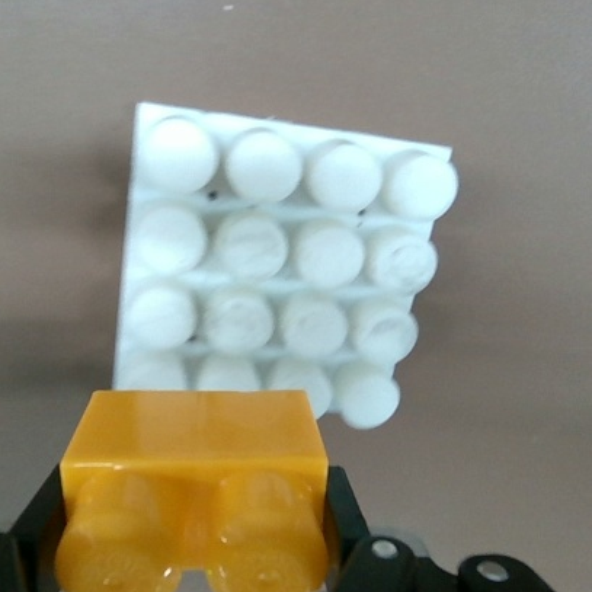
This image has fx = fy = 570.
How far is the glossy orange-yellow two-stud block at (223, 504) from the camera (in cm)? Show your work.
Real size ≈ 5.8 cm
Edge pixels: (66, 504), (322, 504)
Size in the image = 322 − 66 = 256 px
Depth = focal length × real size ÷ size in the image = 570 × 5.8 ÷ 256 = 12.9 cm
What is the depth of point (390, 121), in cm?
23.0
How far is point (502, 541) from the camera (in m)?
0.325
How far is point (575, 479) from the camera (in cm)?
31.6
